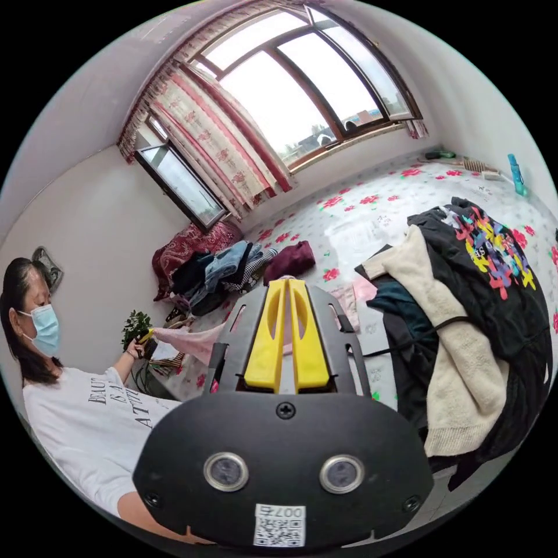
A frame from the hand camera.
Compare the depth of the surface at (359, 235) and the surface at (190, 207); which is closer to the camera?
The surface at (359, 235)
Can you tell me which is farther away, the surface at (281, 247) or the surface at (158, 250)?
The surface at (158, 250)
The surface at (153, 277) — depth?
1.61 m
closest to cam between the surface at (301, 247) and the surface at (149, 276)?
The surface at (301, 247)
